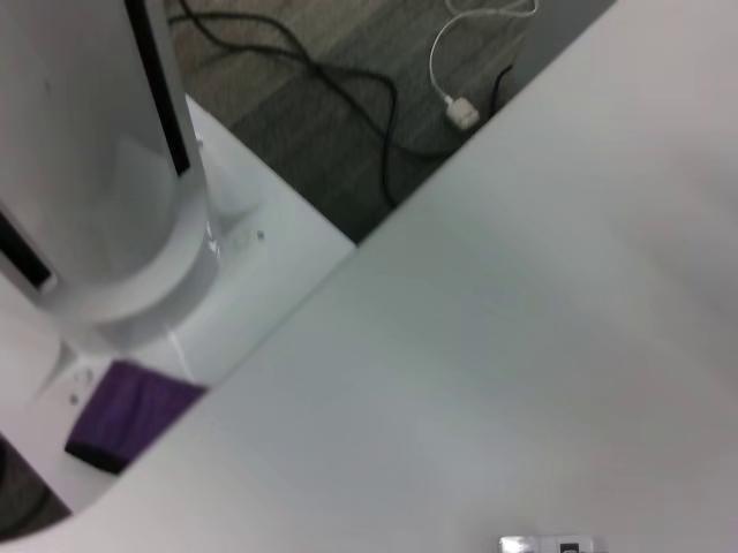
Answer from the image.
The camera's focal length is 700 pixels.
Operator: Is the spot at pixel x=115, y=24 less than 190 millimeters away from where the picture was taken? (yes/no)
Robot: No.
Operator: Out of the spot at pixel x=695, y=77 and the spot at pixel x=240, y=81, which one is the farther away?
Robot: The spot at pixel x=240, y=81.
Operator: camera to the spot at pixel x=111, y=57 distance pls
Robot: 457 millimeters.
Operator: Let me check the distance from the spot at pixel x=115, y=24 to the spot at pixel x=464, y=38.
Robot: 907 millimeters.
Operator: I wonder if the spot at pixel x=409, y=365 is further away from the camera than the spot at pixel x=474, y=104. (yes/no)
Robot: No.
Operator: Would you say the spot at pixel x=464, y=38 sits under 3000 millimeters away from the camera? (yes/no)
Robot: Yes.
